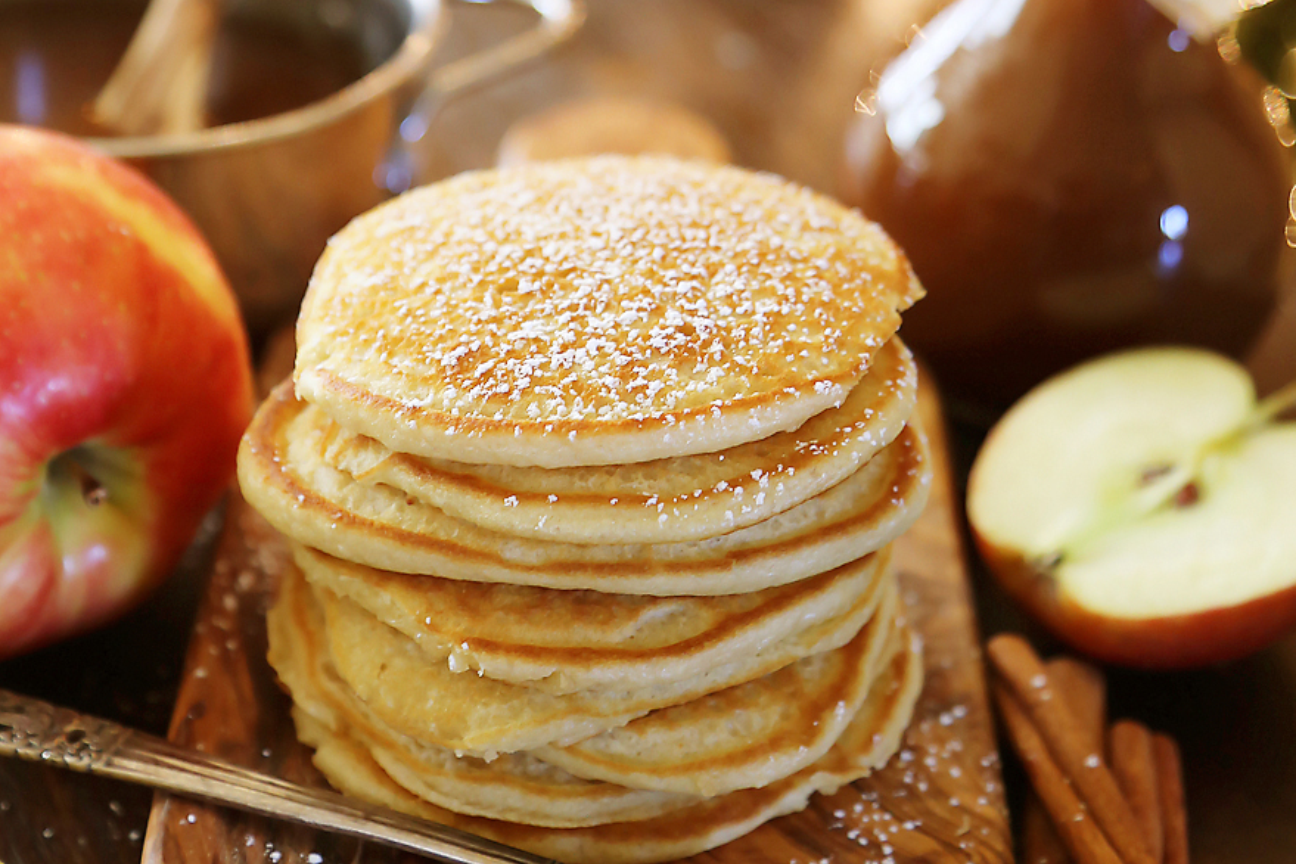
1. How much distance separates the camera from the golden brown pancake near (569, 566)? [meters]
roughly 0.424m
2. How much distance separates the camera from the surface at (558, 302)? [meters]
roughly 0.447m
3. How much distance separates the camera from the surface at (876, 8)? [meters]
roughly 0.742m
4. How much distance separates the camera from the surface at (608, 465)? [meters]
roughly 0.425m
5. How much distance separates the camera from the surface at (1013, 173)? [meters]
roughly 0.542m
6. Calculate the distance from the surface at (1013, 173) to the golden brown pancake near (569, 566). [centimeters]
roughly 15.6cm
